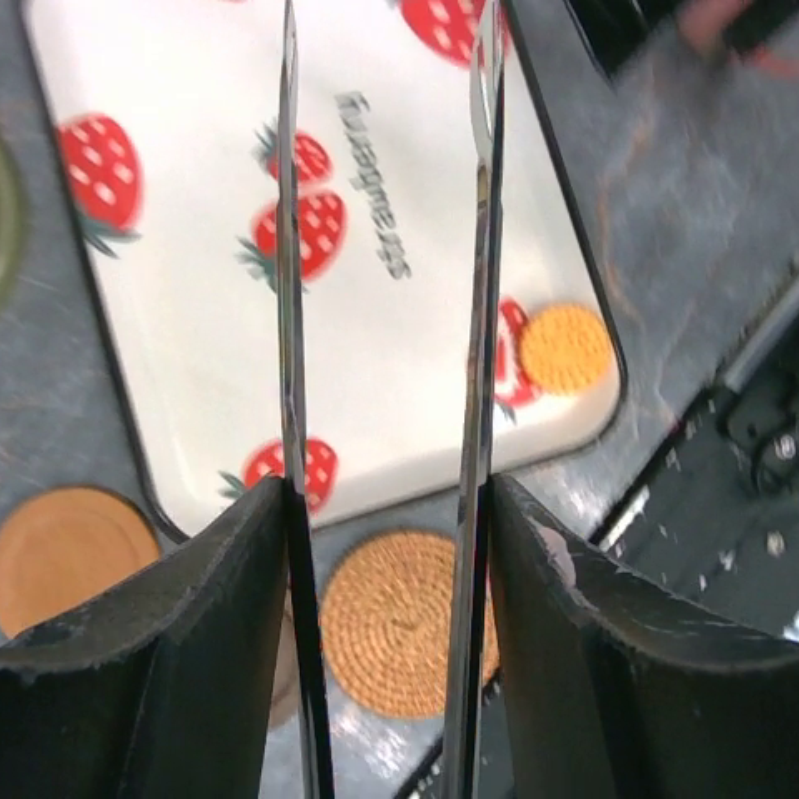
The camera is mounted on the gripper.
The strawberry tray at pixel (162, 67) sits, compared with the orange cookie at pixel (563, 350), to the left in the photo.
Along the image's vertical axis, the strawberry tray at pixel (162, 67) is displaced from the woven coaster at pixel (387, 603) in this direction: up.
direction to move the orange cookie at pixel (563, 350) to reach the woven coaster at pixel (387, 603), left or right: left
